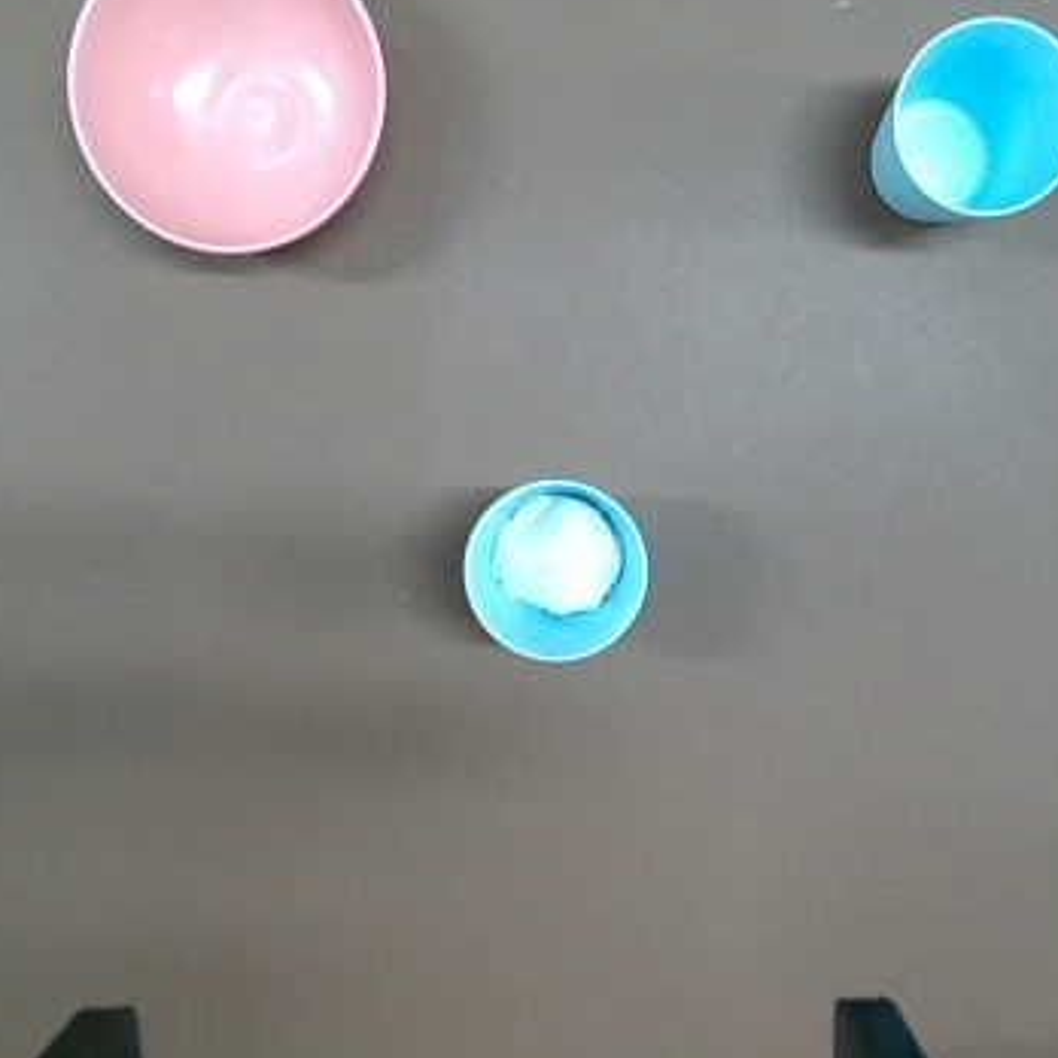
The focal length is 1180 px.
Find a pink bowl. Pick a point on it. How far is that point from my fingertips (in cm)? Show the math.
Where the fingertips would meet: at (492, 1016), depth ≈ 16.4 cm
Pink bowl: at (229, 74), depth ≈ 52.6 cm
Ahead = object depth − fingertip depth = 52.6 − 16.4 = 36.2 cm
Right of the fingertips ≈ -14.2 cm
Down from the fingertips ≈ -29.1 cm
Total distance = √(ahead² + right² + down²) = √(36.2² + (-14.2)² + (-29.1)²) = 48.6 cm
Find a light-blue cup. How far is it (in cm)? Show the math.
Location: (977, 141)
Edge pixels: (980, 19), (980, 217)
Size in the image = 217 − 19 = 198 px
True size ≈ 8.4 cm
Depth = focal length × true size ÷ size in the image = 1180 × 8.4 ÷ 198 = 50.1 cm
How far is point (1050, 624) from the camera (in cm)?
57.0
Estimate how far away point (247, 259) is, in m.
0.547
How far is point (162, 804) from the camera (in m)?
0.589
